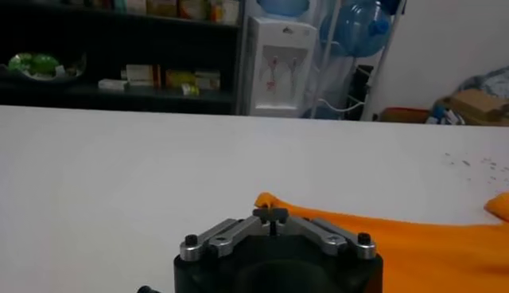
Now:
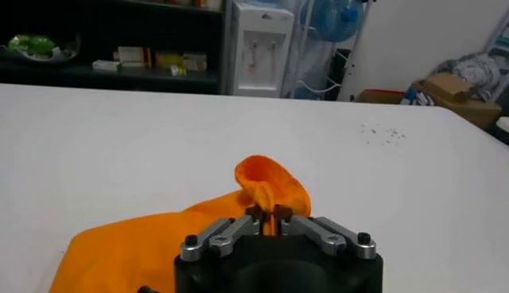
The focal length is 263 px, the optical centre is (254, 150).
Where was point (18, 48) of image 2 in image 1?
[19, 67]
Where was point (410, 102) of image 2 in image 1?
[438, 121]
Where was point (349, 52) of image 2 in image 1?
[372, 68]
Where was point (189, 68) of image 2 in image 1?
[202, 86]
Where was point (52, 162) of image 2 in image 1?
[20, 226]
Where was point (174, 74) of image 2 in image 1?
[186, 93]
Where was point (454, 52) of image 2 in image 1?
[481, 67]
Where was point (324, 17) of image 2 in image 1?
[349, 31]
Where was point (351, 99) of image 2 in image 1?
[374, 118]
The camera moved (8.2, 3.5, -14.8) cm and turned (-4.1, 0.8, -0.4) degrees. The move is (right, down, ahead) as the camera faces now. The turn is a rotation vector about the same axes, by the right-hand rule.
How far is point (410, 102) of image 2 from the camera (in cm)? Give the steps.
Match in image 1: (438, 121)
Lens distortion: small
With the camera's turn undone = (438, 121) rotated by (4.1, -0.8, 0.4) degrees = (435, 103)
Parallax in x = 435 - 410 = 25 px
Pixels from centre = 435 - 254 = 181 px
Depth = (focal length * move right - pixels from centre * move ahead) / parallax = (263 * 8.2 - 181 * (-14.8)) / 25 = (2156.6 - (-2678.8)) / 25 = 4835.4 / 25 = 193.4 cm
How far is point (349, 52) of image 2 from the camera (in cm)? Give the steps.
Match in image 1: (372, 68)
Lens distortion: small
With the camera's turn undone = (372, 68) rotated by (4.1, -0.8, 0.4) degrees = (371, 48)
Parallax in x = 371 - 349 = 22 px
Pixels from centre = 371 - 254 = 117 px
Depth = (focal length * move right - pixels from centre * move ahead) / parallax = (263 * 8.2 - 117 * (-14.8)) / 22 = (2156.6 - (-1731.6)) / 22 = 3888.2 / 22 = 176.7 cm
